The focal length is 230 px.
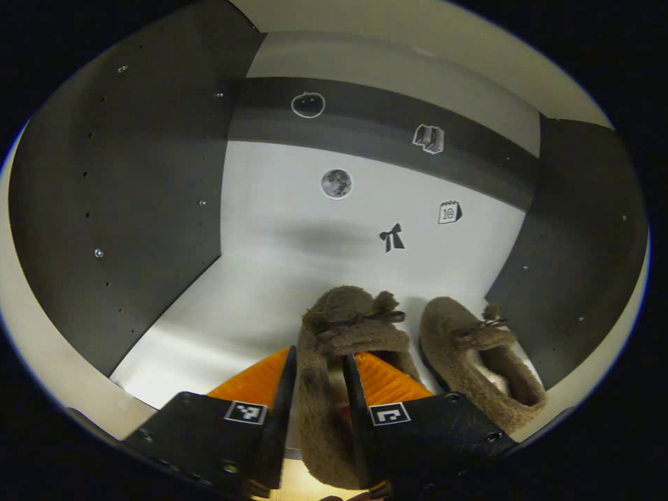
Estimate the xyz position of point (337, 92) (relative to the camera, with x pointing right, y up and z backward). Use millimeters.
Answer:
(6, 217, -205)

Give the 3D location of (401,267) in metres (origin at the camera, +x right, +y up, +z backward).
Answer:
(0.105, -0.030, -0.331)

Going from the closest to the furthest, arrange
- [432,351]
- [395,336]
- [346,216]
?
[395,336] < [432,351] < [346,216]

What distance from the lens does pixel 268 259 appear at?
333 mm

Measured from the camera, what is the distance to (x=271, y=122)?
0.227m

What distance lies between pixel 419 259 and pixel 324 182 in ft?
0.620

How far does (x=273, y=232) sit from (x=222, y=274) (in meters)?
0.102

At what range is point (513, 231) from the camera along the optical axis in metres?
0.285

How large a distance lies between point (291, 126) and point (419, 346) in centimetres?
33.7

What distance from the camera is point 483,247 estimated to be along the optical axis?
305mm

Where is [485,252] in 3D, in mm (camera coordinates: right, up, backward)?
(253, -4, -310)

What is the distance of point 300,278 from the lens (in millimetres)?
330

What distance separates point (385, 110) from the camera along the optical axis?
21.5cm

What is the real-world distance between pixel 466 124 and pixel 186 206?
0.366 meters

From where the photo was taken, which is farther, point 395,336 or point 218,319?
point 218,319

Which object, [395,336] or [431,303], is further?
[431,303]

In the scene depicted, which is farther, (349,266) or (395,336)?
(349,266)

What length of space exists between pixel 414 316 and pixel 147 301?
0.333 meters

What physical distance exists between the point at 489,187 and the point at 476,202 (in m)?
0.035

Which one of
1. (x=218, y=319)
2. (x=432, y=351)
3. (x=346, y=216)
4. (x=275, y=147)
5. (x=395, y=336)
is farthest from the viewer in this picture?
(x=346, y=216)

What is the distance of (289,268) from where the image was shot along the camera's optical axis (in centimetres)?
34.0

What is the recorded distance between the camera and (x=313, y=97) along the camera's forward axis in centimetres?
21.0

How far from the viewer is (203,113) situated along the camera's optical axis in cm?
16.3
